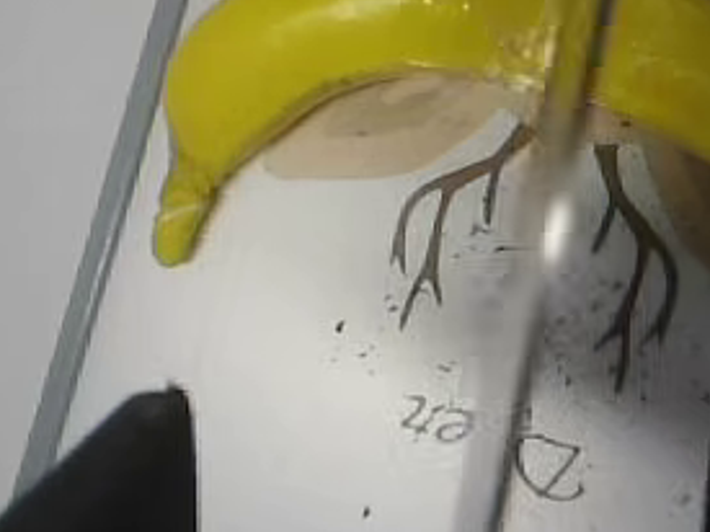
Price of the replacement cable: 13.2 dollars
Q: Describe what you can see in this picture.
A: A glossy yellow banana lies on a white surface with dark branching drawings and scribbles, with a blurred, shiny long object in front of it and a dark shape at the lower left.
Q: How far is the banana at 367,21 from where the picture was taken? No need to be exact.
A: Around 276mm
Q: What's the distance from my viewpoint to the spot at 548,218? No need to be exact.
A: Around 301mm
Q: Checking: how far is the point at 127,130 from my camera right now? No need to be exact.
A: Around 324mm
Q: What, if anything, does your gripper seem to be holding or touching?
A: Possibly a long, thin, shiny object, but it's too blurred to be sure
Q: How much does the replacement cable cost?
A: 13.2 dollars
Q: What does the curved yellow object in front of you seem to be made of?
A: It looks like shiny, smooth plastic.
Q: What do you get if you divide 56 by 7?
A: 8
